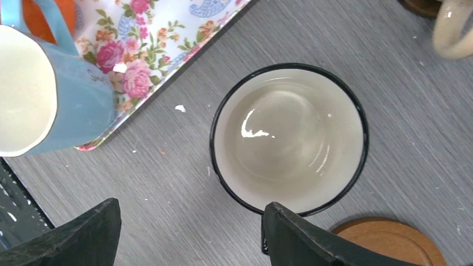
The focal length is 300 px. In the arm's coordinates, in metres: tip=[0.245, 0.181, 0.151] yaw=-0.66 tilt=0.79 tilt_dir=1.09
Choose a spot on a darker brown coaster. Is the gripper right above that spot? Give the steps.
Darker brown coaster: pixel (393, 239)
Going straight down, the gripper lands at: (219, 175)
Offset right in the picture ≈ 0.150 m
Offset up in the picture ≈ -0.050 m
Picture right, in the arm's axes = (cos(yaw), sin(yaw)) = (cos(-0.66), sin(-0.66)) = (0.790, -0.613)
Picture up, in the arm's axes = (-sin(yaw), cos(yaw)) = (0.613, 0.790)
Move = offset right · picture right + offset up · picture up = 0.150 · (0.790, -0.613) + (-0.050) · (0.613, 0.790) = (0.088, -0.131) m
Goal = tip + move = (0.245, 0.181) + (0.088, -0.131) = (0.333, 0.050) m
Distance to move = √(0.088² + (-0.131)²) = 0.158 m
Lined up (within 0.02 m)? 0.158 ≥ 0.02, so no
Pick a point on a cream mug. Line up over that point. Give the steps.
Cream mug: pixel (456, 47)
Going straight down, the gripper lands at: (219, 175)
Offset right in the picture ≈ 0.150 m
Offset up in the picture ≈ 0.090 m
Picture right, in the arm's axes = (cos(yaw), sin(yaw)) = (cos(-0.66), sin(-0.66)) = (0.790, -0.613)
Picture up, in the arm's axes = (-sin(yaw), cos(yaw)) = (0.613, 0.790)
Move = offset right · picture right + offset up · picture up = 0.150 · (0.790, -0.613) + 0.090 · (0.613, 0.790) = (0.174, -0.021) m
Goal = tip + move = (0.245, 0.181) + (0.174, -0.021) = (0.419, 0.160) m
Distance to move = √(0.174² + (-0.021)²) = 0.175 m
Lined up already (within 0.02 m)? 0.175 ≥ 0.02, so no
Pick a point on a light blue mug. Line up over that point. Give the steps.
Light blue mug: pixel (30, 94)
Going straight down, the gripper lands at: (219, 175)
Offset right in the picture ≈ -0.119 m
Offset up in the picture ≈ 0.064 m
Picture right, in the arm's axes = (cos(yaw), sin(yaw)) = (cos(-0.66), sin(-0.66)) = (0.790, -0.613)
Picture up, in the arm's axes = (-sin(yaw), cos(yaw)) = (0.613, 0.790)
Move = offset right · picture right + offset up · picture up = -0.119 · (0.790, -0.613) + 0.064 · (0.613, 0.790) = (-0.055, 0.124) m
Goal = tip + move = (0.245, 0.181) + (-0.055, 0.124) = (0.190, 0.305) m
Distance to move = √((-0.055)² + 0.124²) = 0.136 m
Lined up already (within 0.02 m)? 0.136 ≥ 0.02, so no
